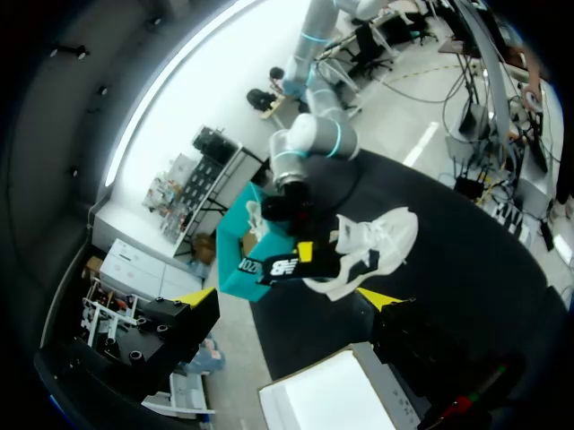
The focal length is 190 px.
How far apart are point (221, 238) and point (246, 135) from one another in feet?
8.603

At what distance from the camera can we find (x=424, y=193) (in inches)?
14.73

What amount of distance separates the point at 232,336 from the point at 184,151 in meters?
2.883

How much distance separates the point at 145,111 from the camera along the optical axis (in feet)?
6.825

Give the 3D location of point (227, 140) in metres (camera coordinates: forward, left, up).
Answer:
(2.506, 0.894, 1.180)

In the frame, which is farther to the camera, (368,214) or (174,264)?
(174,264)

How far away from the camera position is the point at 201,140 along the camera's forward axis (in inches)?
93.02

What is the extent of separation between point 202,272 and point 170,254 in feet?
2.334

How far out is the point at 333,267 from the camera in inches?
15.33

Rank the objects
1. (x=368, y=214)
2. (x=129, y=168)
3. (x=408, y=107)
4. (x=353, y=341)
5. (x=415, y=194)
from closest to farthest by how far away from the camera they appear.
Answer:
(x=353, y=341) → (x=415, y=194) → (x=368, y=214) → (x=408, y=107) → (x=129, y=168)

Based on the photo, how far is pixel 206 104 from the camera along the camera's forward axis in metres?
2.430

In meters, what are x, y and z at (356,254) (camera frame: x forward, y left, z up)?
(0.354, -0.135, -0.068)

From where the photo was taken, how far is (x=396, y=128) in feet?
4.916

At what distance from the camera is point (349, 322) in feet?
1.228

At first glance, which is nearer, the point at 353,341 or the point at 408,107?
the point at 353,341

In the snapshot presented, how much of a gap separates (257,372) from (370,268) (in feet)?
5.607

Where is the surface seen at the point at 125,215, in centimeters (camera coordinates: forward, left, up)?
(266.7, 316.9, 9.7)

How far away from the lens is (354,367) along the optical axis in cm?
22.7

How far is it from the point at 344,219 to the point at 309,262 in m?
0.121

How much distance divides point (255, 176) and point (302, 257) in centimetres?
318.7

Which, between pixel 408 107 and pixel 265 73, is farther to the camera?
pixel 265 73

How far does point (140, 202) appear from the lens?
9.308 feet

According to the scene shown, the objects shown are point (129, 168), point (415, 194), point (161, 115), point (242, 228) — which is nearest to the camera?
point (415, 194)
